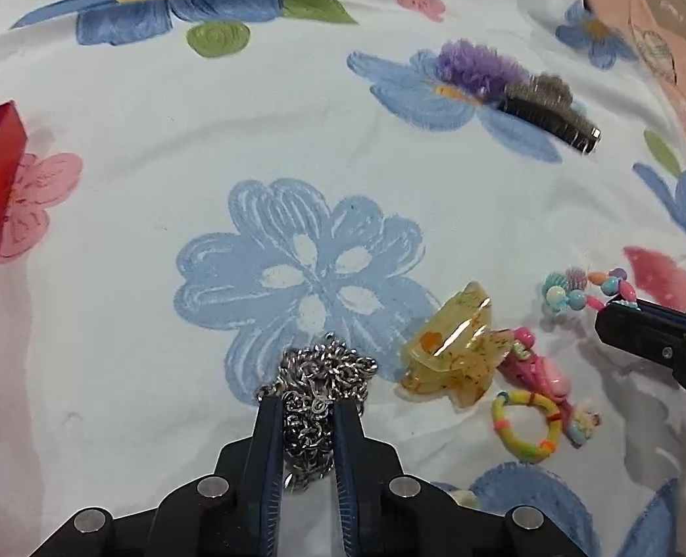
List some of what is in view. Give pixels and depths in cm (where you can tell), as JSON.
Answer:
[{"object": "flowered bedsheet", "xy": [168, 138], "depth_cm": 18.8}, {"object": "bunched silver chain", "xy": [319, 381]}]

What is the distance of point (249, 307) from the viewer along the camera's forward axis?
0.488 ft

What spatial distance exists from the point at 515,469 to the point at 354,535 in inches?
3.41

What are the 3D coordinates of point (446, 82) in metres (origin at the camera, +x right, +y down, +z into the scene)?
(0.088, -0.163, 0.302)

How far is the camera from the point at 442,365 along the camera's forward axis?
0.428 feet

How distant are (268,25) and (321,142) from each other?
0.570 ft

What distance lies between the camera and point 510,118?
0.261 m

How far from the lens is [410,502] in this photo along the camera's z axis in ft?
0.232

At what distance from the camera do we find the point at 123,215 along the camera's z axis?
159 millimetres

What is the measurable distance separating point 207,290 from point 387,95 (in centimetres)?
16.9

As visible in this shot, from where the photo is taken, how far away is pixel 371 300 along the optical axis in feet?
0.535

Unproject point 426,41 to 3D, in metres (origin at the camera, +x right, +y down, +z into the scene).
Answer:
(0.089, -0.242, 0.357)

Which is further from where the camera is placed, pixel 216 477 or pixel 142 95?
pixel 142 95

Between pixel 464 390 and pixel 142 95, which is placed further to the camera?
pixel 142 95

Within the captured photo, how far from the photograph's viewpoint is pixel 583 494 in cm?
12.3

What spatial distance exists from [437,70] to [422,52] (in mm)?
35

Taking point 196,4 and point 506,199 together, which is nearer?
point 506,199

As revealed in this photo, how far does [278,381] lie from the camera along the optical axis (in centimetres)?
12.6
